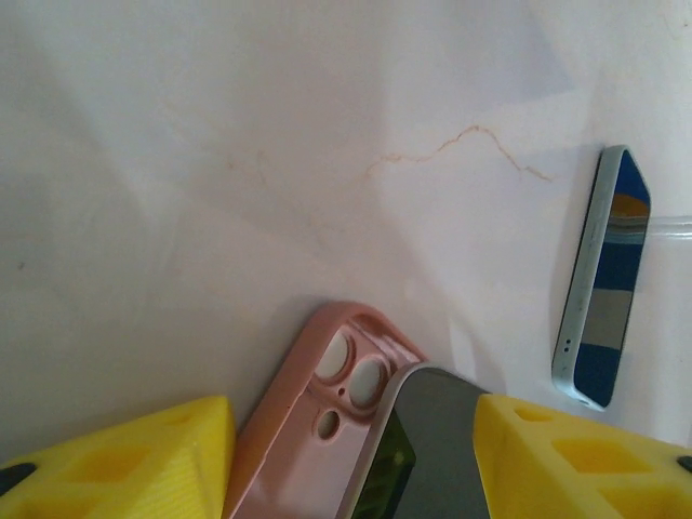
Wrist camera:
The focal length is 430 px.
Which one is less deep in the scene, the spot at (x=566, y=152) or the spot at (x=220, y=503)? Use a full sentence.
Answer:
In this photo, of the spot at (x=566, y=152) and the spot at (x=220, y=503), the one closer to the camera is the spot at (x=220, y=503).
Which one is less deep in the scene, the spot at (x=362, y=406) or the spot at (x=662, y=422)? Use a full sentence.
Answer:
In this photo, of the spot at (x=362, y=406) and the spot at (x=662, y=422), the one closer to the camera is the spot at (x=362, y=406).
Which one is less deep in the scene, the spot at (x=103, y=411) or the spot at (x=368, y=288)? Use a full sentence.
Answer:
In this photo, of the spot at (x=103, y=411) and the spot at (x=368, y=288), the one closer to the camera is the spot at (x=103, y=411).
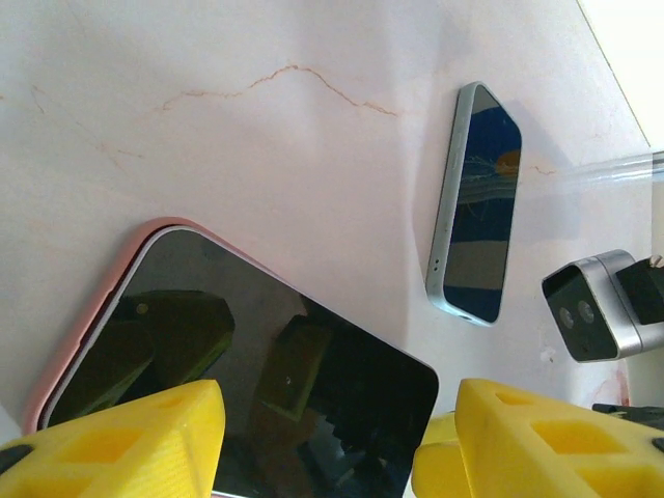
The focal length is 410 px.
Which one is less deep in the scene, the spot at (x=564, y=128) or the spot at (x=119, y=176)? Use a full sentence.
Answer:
In this photo, of the spot at (x=564, y=128) and the spot at (x=119, y=176), the one closer to the camera is the spot at (x=119, y=176).
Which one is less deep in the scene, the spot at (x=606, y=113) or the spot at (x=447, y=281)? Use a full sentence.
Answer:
In this photo, of the spot at (x=606, y=113) and the spot at (x=447, y=281), the one closer to the camera is the spot at (x=447, y=281).
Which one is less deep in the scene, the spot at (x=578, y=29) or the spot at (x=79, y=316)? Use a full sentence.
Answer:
In this photo, of the spot at (x=578, y=29) and the spot at (x=79, y=316), the one closer to the camera is the spot at (x=79, y=316).
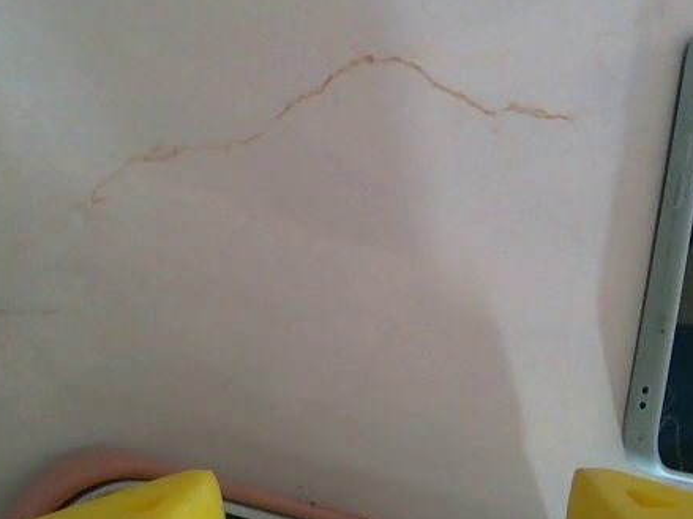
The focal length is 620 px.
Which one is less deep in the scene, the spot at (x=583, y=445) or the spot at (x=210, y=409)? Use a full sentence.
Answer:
In this photo, of the spot at (x=583, y=445) and the spot at (x=210, y=409), the one closer to the camera is the spot at (x=210, y=409).
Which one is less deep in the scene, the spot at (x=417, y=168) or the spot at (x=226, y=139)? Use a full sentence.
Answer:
In this photo, of the spot at (x=417, y=168) and the spot at (x=226, y=139), the one closer to the camera is the spot at (x=226, y=139).
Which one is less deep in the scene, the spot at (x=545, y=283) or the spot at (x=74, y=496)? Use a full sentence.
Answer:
In this photo, of the spot at (x=545, y=283) and the spot at (x=74, y=496), the one closer to the camera is the spot at (x=74, y=496).
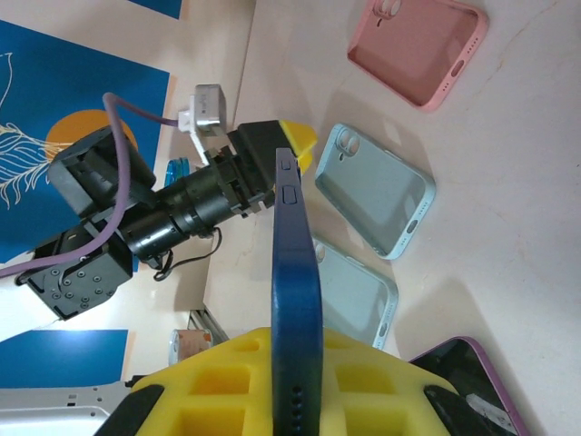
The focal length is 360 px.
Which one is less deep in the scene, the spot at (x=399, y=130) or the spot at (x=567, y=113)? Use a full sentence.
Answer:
In this photo, of the spot at (x=399, y=130) and the spot at (x=567, y=113), the one closer to the camera is the spot at (x=567, y=113).
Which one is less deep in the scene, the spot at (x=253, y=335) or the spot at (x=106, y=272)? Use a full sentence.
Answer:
In this photo, of the spot at (x=253, y=335) and the spot at (x=106, y=272), the one closer to the camera is the spot at (x=253, y=335).
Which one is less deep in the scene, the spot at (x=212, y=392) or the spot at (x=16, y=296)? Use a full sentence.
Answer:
In this photo, of the spot at (x=212, y=392) and the spot at (x=16, y=296), the one closer to the camera is the spot at (x=212, y=392).
